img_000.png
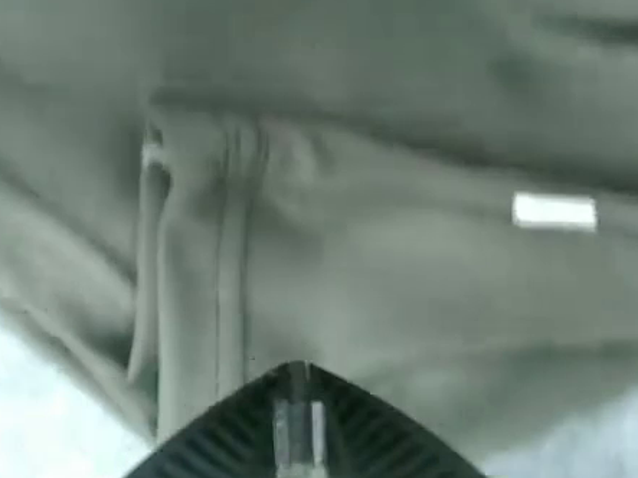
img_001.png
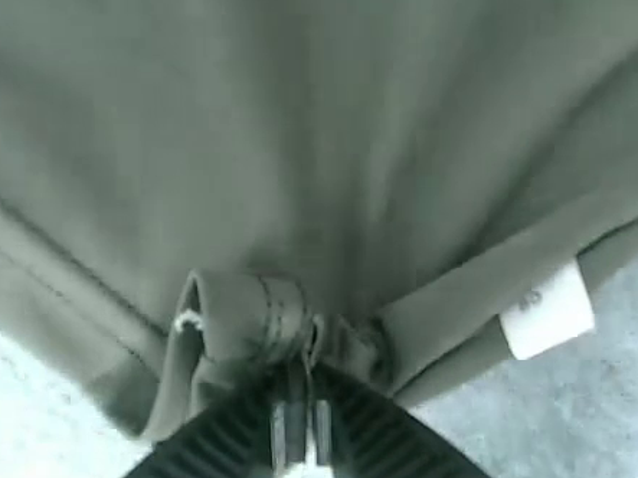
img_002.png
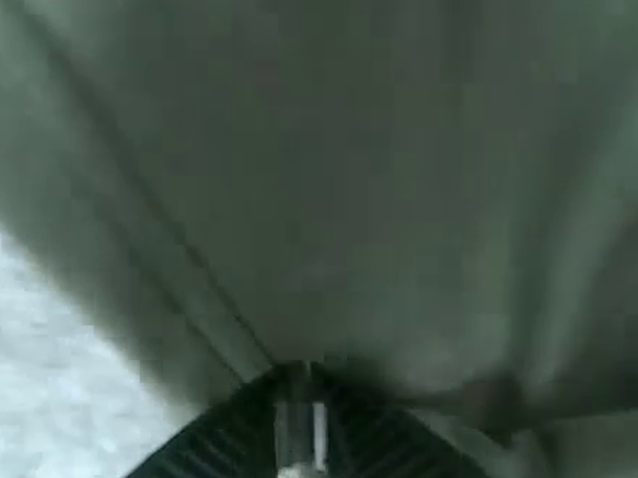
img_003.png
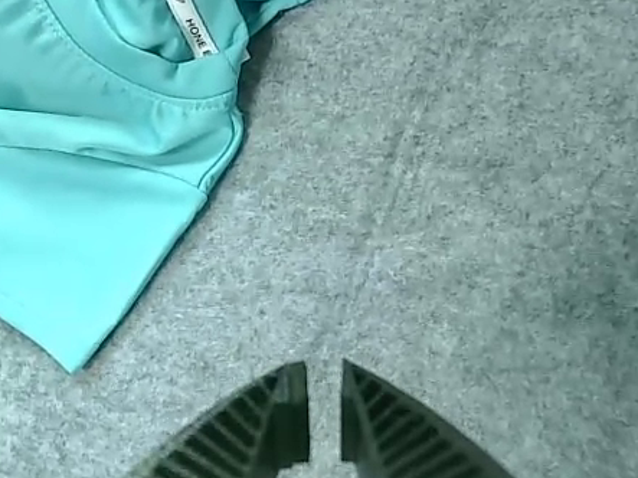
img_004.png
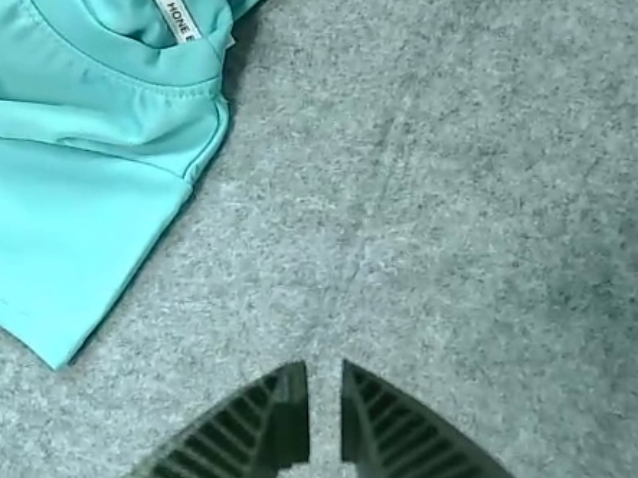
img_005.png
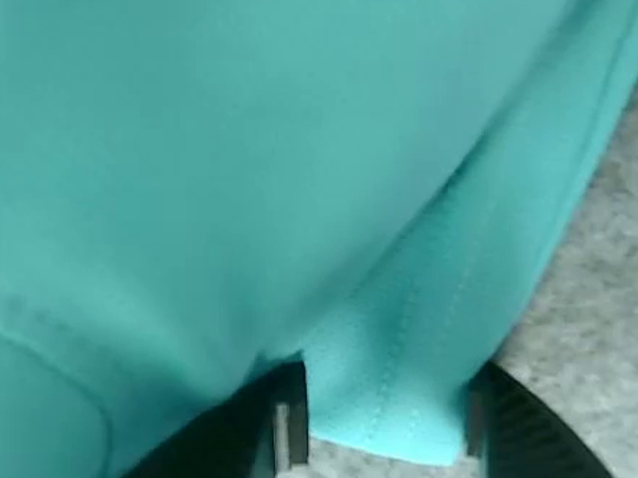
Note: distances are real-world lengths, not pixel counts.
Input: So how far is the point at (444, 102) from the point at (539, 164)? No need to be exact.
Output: 2 cm
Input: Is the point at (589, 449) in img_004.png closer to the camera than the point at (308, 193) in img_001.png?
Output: no
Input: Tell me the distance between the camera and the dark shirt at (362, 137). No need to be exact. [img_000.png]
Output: 14 cm
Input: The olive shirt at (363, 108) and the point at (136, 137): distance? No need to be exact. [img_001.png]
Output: 5 cm
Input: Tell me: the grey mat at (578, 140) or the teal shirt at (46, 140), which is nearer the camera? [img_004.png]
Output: the grey mat
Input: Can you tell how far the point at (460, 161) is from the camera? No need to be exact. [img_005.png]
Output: 10 cm
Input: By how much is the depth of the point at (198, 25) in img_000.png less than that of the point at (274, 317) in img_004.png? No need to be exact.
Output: 14 cm
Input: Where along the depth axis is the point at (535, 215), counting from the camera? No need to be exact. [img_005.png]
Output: 10 cm
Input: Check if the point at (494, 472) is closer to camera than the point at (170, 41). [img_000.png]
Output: no
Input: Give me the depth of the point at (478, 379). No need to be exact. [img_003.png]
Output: 25 cm
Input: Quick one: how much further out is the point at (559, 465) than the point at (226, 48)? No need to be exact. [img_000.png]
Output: 6 cm
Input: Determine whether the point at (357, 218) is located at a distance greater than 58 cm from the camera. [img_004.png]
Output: no
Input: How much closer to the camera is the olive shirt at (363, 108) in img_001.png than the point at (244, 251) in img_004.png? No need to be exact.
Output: 14 cm
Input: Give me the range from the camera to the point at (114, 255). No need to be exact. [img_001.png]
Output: 16 cm
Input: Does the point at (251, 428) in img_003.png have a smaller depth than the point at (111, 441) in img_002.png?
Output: yes
